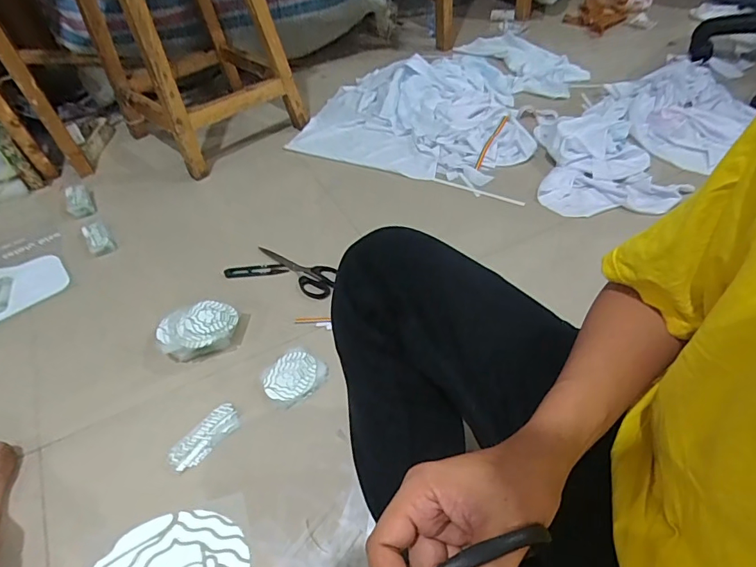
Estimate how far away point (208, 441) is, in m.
0.679
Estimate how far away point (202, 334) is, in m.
0.751
